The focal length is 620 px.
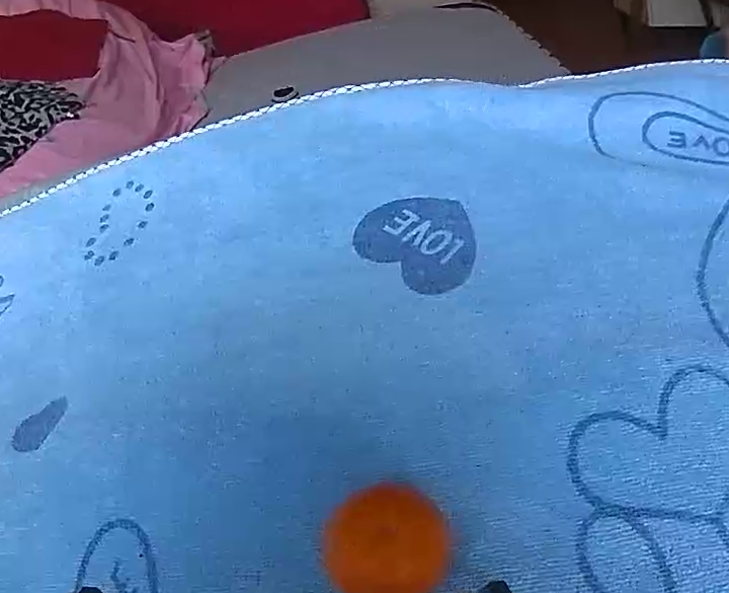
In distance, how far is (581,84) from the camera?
395 millimetres

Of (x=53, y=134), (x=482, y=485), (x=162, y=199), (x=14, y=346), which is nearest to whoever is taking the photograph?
(x=482, y=485)

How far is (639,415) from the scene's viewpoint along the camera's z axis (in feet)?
0.70

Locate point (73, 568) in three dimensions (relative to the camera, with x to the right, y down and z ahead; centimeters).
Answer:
(-11.8, 10.7, 21.6)

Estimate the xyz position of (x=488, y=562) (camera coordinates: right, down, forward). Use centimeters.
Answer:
(4.2, 8.4, 18.7)

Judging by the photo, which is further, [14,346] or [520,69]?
[520,69]

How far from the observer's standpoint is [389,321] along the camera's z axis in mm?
283

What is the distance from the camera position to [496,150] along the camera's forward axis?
14.73 inches

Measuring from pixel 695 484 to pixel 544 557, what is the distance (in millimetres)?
61

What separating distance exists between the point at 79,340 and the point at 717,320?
328 millimetres

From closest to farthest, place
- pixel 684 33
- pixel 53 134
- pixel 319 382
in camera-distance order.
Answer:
pixel 319 382 → pixel 53 134 → pixel 684 33

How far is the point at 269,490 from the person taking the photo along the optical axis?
227 millimetres

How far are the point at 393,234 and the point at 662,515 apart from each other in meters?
0.20

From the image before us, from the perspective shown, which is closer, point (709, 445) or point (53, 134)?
point (709, 445)

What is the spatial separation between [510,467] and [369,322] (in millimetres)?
101

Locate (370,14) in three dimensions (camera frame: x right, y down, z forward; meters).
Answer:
(0.067, -1.562, 3.198)

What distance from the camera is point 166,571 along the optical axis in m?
0.21

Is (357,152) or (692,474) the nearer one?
(692,474)

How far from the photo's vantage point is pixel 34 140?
3.799ft

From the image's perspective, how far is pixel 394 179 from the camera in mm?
370

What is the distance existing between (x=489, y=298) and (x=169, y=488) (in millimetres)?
163

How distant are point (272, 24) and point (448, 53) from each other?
1612mm

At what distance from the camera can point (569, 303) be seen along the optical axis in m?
0.27
